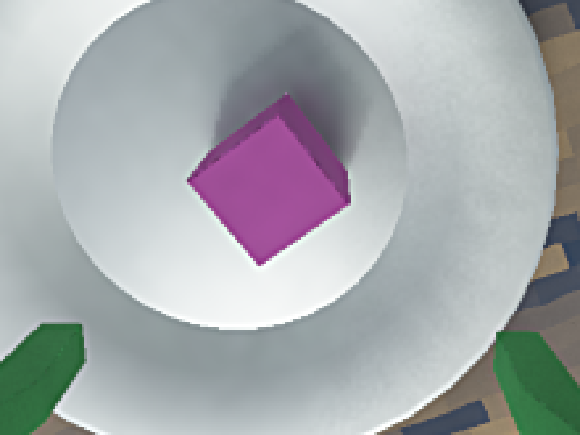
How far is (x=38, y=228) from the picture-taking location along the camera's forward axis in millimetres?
258

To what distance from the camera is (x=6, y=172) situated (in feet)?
0.814

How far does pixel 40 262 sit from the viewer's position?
0.262 meters

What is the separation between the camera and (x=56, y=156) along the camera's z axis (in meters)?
0.250

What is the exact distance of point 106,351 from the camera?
273 mm
